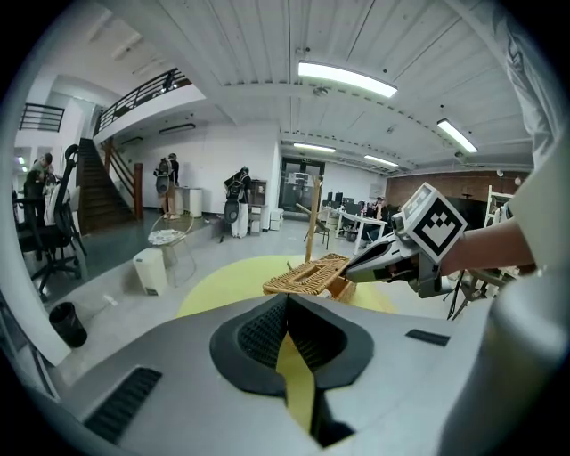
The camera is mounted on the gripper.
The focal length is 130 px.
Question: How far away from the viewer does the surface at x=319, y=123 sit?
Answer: Depth: 2.745 meters.

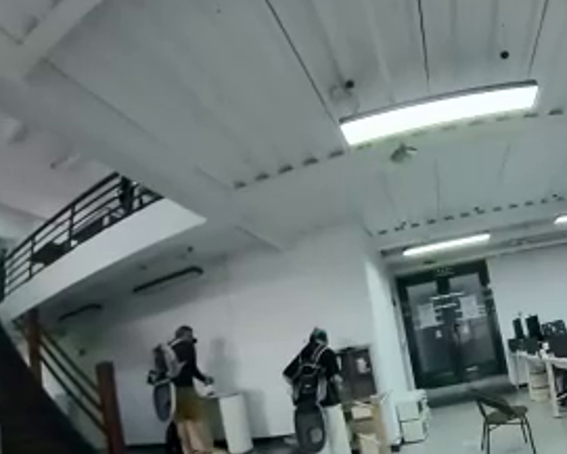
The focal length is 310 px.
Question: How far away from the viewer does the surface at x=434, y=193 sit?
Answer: Depth: 3.411 meters.

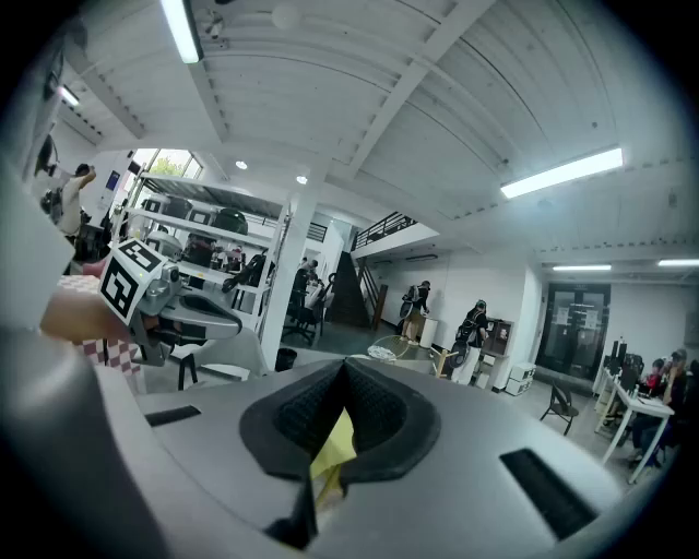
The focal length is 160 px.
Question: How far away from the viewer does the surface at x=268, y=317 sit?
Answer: Depth: 1.777 meters.

